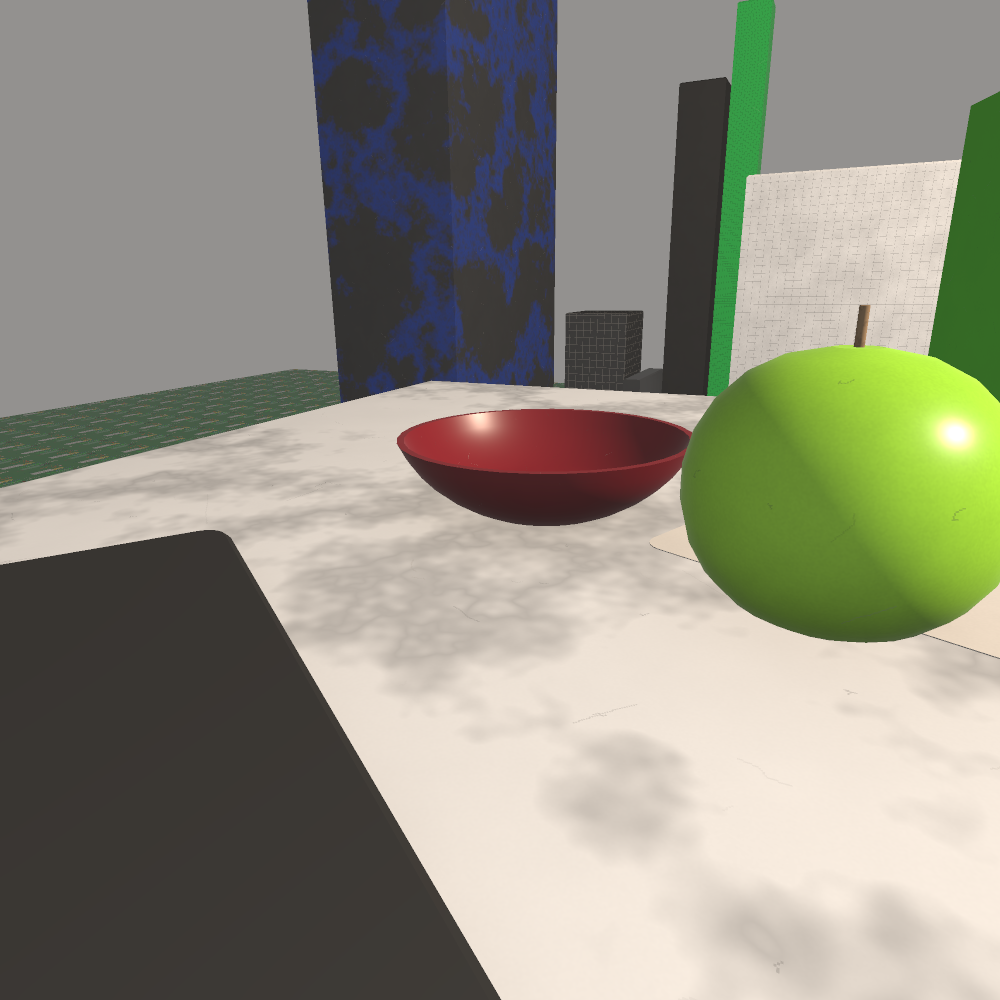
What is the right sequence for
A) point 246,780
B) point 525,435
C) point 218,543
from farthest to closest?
point 525,435 > point 218,543 > point 246,780

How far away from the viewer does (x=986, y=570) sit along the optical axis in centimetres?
15.2

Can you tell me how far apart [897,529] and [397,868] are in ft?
0.391

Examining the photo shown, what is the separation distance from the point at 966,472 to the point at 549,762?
0.106 metres

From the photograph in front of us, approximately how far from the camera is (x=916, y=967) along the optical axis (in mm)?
98

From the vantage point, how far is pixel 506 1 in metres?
1.531

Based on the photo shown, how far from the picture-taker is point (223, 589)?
0.194 meters

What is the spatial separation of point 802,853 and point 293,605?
151mm

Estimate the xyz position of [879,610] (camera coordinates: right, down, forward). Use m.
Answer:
(0.086, 0.025, 0.155)

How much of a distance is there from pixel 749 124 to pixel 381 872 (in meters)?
2.603

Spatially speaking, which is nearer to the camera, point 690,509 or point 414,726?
point 414,726

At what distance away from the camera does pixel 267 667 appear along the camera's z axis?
15.4 centimetres

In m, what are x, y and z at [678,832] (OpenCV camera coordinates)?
(0.032, 0.059, 0.122)

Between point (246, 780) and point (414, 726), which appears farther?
point (414, 726)

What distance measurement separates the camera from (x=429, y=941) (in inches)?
3.52

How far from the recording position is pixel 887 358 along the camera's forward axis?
162 millimetres

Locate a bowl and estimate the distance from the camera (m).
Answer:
(545, 452), 0.343 m

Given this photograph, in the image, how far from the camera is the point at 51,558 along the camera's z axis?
218mm
